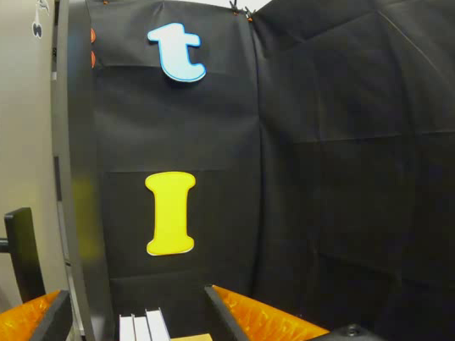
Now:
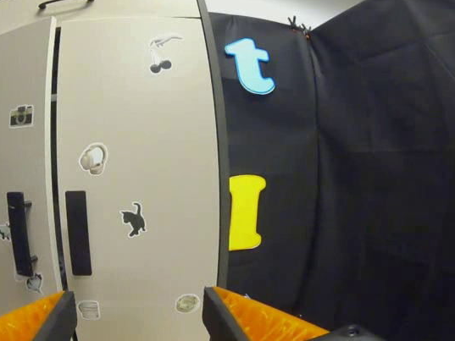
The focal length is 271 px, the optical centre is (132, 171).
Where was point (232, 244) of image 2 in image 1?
[156, 249]
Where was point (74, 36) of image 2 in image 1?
out of view
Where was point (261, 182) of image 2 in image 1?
[190, 179]
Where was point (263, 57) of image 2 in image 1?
[193, 42]
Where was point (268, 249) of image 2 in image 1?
[203, 253]
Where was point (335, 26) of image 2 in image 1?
[278, 5]
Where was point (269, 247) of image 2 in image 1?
[204, 251]
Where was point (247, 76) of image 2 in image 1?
[172, 63]
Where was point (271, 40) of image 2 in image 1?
[206, 24]
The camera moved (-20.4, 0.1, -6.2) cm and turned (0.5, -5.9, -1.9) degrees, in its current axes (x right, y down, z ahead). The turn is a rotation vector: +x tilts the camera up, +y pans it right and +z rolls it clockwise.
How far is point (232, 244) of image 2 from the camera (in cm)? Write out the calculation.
Match in image 1: (156, 249)
Lens distortion: too large to triangulate
Depth ≈ 96.3 cm
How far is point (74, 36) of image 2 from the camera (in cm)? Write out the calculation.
Match in image 1: out of view, so can't triangulate
Depth ≈ 42.7 cm
